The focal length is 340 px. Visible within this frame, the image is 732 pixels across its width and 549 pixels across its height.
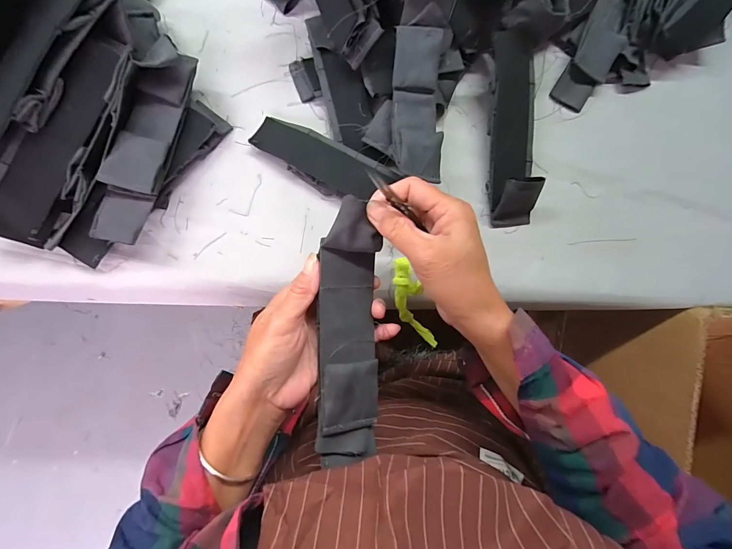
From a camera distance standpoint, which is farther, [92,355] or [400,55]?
[92,355]

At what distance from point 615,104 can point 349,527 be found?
0.503 meters

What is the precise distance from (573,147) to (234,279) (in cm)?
40.6

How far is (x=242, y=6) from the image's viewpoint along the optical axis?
390 mm

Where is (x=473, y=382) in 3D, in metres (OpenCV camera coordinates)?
(0.111, 0.112, 0.346)

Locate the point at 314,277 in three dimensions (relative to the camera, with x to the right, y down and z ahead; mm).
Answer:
(-40, 2, 262)

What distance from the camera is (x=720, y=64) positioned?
403 mm

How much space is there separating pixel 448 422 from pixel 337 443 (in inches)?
5.30

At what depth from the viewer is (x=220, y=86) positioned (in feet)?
1.236

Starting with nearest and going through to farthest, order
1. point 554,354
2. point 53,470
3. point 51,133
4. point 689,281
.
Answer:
1. point 554,354
2. point 51,133
3. point 689,281
4. point 53,470

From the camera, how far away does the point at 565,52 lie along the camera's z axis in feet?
1.315

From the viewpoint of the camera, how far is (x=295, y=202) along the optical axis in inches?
14.22

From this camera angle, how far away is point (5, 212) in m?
0.304

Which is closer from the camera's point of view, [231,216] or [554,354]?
[554,354]

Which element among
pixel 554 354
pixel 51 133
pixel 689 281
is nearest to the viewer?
pixel 554 354

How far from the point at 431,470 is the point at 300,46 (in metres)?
0.437

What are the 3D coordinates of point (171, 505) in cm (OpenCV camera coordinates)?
(-13.8, 16.4, 24.1)

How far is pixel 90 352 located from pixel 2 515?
19.85 inches

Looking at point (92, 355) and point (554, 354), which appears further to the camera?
point (92, 355)

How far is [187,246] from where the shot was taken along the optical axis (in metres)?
0.350

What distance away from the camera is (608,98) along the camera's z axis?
1.297 ft

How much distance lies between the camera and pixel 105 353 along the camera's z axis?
1.024 m

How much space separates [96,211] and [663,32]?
61.5cm
